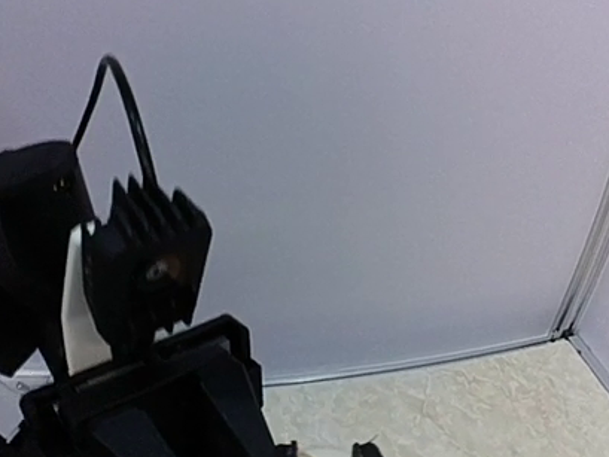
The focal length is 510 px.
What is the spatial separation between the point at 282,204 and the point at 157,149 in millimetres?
155

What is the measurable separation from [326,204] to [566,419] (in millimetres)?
446

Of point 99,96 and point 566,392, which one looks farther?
point 566,392

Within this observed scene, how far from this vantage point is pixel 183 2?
44.4 centimetres

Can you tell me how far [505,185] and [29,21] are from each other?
590mm

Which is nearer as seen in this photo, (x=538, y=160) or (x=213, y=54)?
(x=213, y=54)

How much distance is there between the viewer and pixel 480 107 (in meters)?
0.56

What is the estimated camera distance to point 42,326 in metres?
0.25

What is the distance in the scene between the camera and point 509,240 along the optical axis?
2.221 feet

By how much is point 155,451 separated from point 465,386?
1.971 ft

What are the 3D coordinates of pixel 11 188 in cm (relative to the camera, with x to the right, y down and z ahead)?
(-13.0, -1.6, 19.9)

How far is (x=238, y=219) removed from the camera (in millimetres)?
580

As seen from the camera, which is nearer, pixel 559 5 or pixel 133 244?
pixel 133 244

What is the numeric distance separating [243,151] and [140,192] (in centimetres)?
40.3

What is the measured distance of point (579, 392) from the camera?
2.119 feet

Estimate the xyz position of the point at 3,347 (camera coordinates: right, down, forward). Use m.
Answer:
(-0.169, 0.068, 0.247)

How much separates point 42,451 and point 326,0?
452mm

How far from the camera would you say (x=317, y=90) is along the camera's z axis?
0.52 m

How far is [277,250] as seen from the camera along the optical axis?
0.61m

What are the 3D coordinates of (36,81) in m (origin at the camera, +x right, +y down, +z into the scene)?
(-0.273, -0.146, 0.452)

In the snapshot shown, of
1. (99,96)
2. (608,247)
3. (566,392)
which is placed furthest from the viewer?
(608,247)

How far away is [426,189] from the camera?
0.61 metres

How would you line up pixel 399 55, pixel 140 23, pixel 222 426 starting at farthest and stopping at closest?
1. pixel 399 55
2. pixel 140 23
3. pixel 222 426
